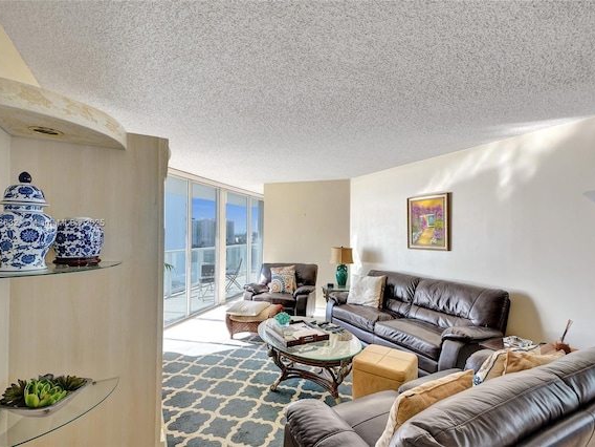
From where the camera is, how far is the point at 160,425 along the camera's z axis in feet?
4.70

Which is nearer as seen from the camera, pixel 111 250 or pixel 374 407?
pixel 111 250

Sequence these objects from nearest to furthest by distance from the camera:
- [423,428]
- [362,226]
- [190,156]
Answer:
1. [423,428]
2. [190,156]
3. [362,226]

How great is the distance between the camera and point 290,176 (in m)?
5.58

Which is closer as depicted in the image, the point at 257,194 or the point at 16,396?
the point at 16,396

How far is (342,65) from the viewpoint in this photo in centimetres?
177

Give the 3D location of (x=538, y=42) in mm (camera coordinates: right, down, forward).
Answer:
(1266, -947, 1522)

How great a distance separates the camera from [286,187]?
6.20m

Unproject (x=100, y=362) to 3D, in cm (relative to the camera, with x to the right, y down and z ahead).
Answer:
(-86, 60, 132)

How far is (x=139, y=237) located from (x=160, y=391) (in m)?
0.74

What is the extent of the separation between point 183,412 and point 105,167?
215cm

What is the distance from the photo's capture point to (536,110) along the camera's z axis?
238 centimetres

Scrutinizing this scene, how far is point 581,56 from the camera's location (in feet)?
5.39

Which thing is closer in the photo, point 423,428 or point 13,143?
point 423,428

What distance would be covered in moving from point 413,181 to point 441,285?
1602mm

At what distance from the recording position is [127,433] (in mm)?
1383

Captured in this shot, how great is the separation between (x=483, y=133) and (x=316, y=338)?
8.80 feet

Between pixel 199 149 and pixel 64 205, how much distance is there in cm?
259

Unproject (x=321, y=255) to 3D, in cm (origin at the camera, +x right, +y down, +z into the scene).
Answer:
(47, 63, 586)

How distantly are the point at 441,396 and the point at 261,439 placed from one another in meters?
1.47

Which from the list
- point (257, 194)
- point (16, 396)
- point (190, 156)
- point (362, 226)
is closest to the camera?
point (16, 396)

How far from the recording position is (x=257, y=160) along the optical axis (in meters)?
4.25

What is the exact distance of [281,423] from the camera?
2.33 metres
